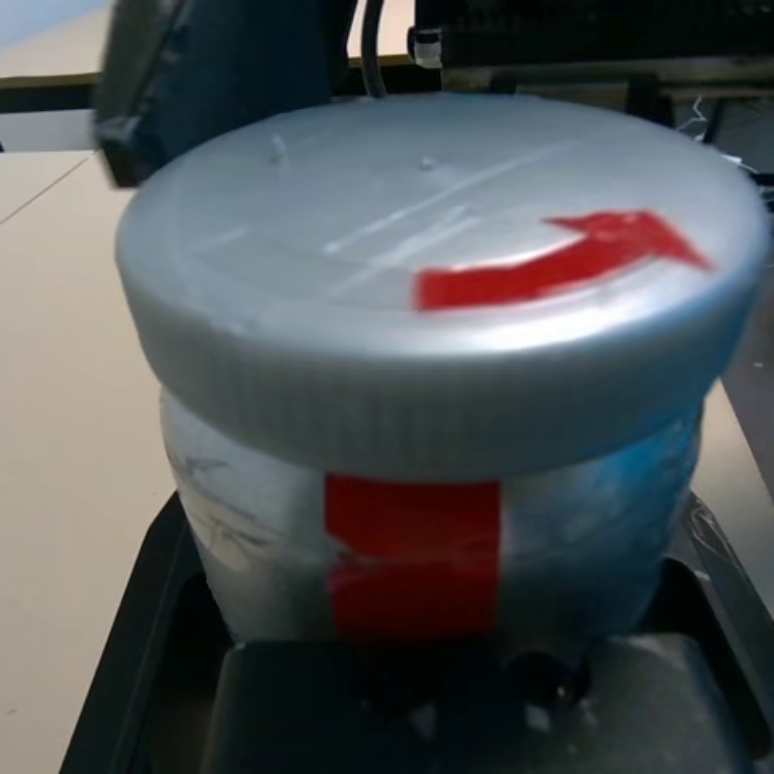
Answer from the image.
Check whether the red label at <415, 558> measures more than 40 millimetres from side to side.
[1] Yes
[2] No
2

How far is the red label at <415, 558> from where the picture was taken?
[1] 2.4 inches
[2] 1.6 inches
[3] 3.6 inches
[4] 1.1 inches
1

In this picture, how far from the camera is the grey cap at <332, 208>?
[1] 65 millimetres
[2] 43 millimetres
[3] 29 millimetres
1

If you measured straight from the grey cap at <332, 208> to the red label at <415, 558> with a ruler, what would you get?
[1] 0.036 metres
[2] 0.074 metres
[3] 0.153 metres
1

